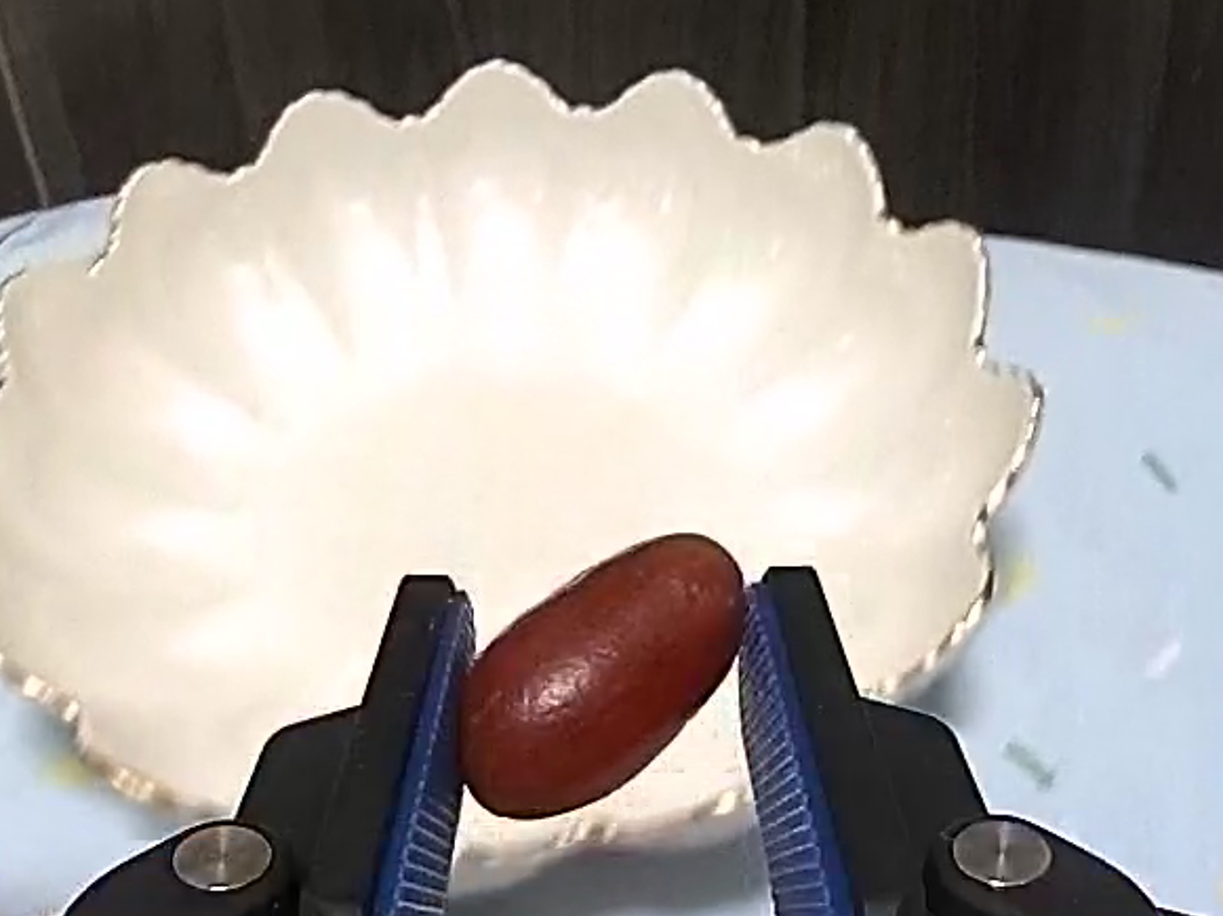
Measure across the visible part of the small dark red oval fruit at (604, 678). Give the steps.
Physical size ≈ 1.6 cm
Endpoints: (543, 601), (661, 749)
Size in pixels = √((661 − 543)² + (749 − 601)²) = 189 px
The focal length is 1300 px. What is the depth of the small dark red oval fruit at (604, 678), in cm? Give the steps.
Depth = focal length × physical size ÷ size in pixels = 1300 × 1.6 ÷ 189 = 11.0 cm
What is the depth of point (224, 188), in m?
0.41
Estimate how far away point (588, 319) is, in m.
0.42
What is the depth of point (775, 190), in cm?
40.2
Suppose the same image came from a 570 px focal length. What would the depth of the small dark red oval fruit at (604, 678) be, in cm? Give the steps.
Depth = focal length × physical size ÷ size in pixels = 570 × 1.6 ÷ 189 = 4.8 cm
